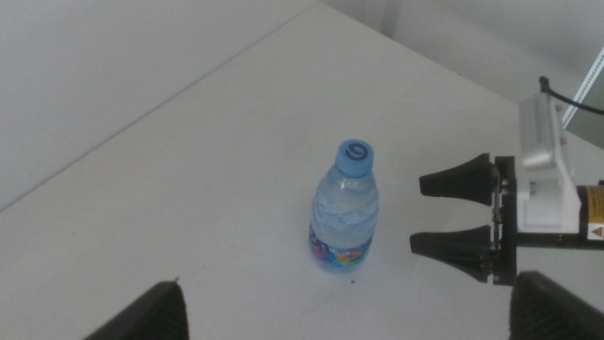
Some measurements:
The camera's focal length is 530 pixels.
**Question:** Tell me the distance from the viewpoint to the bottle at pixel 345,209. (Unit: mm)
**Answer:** approx. 476 mm

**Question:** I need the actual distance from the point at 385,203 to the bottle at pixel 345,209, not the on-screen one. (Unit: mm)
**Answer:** approx. 146 mm

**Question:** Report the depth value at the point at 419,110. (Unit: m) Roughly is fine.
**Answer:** approx. 0.70 m

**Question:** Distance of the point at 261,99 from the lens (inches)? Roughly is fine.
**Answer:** approx. 29 in

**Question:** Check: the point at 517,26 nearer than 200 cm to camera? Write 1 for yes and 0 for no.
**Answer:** 1

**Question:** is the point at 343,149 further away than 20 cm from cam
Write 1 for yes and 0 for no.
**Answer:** 1

